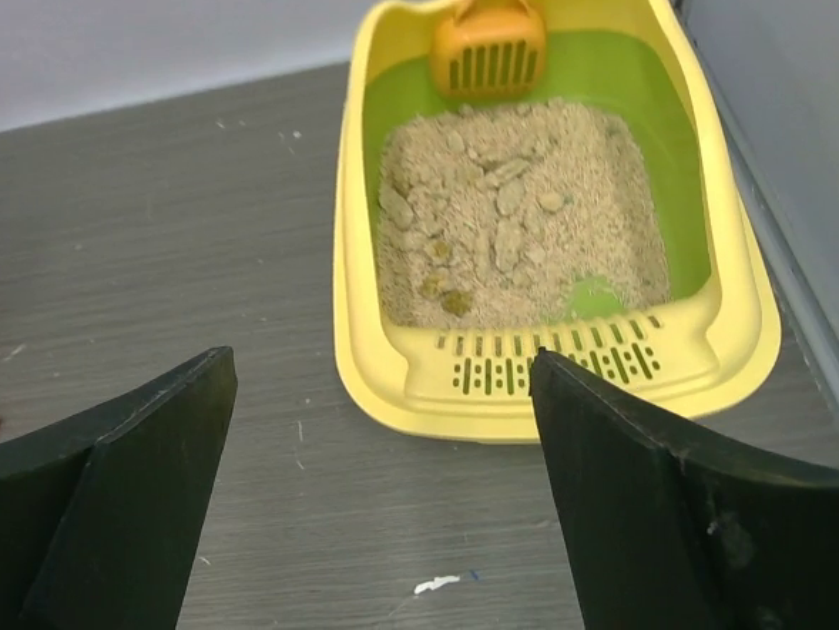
Query: Would nudging the small orange slotted plastic scoop near (487, 53) a little to the left in the camera's view make the gap between the small orange slotted plastic scoop near (487, 53) and the gripper larger or smaller?
Result: smaller
Query: To reach the litter box near (697, 352) from the image centre, should the gripper move away from or towards the image's left edge?
Result: away from
Query: From the wrist camera's view, which side of the small orange slotted plastic scoop near (487, 53) faces toward the gripper: right or left?
Result: left
